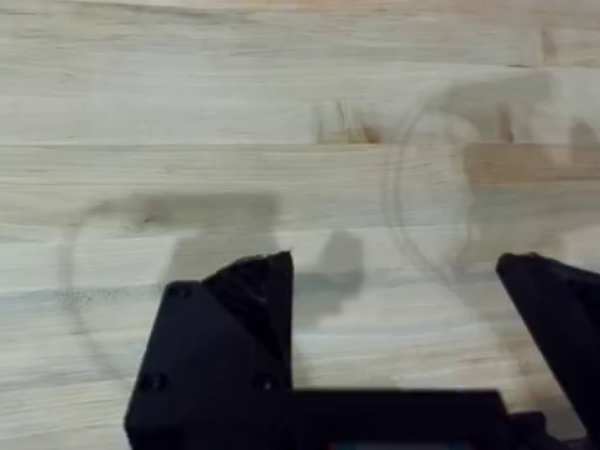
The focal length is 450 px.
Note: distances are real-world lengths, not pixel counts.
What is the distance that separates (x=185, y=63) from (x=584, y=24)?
47.9cm

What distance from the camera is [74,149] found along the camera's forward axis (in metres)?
0.436

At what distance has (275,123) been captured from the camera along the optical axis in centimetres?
47.7

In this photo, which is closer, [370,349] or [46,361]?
[46,361]

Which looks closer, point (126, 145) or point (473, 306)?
point (126, 145)

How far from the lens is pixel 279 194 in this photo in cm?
47.8

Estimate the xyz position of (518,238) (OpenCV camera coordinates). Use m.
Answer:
(0.257, 0.016, 0.540)

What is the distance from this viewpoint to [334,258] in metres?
0.491

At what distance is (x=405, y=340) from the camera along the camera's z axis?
50.8cm

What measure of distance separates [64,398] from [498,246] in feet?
1.605

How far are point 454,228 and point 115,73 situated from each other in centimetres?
39.5

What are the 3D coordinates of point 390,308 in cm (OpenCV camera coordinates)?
(10.0, 9.2, 50.5)

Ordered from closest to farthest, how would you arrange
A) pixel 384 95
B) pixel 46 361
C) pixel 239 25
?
pixel 46 361 < pixel 239 25 < pixel 384 95

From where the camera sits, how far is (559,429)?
55.0 centimetres

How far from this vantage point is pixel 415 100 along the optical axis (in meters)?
0.513

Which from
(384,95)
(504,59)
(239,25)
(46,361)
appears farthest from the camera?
(504,59)

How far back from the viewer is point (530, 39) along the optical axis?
0.545m

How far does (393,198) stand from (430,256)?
0.262 ft

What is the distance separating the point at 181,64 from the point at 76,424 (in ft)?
1.207

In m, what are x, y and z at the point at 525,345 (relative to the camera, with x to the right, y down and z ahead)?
(0.267, 0.143, 0.541)

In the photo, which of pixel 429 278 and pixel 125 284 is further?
pixel 429 278

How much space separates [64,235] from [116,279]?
0.064 metres

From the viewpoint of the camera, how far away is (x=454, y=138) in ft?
1.714
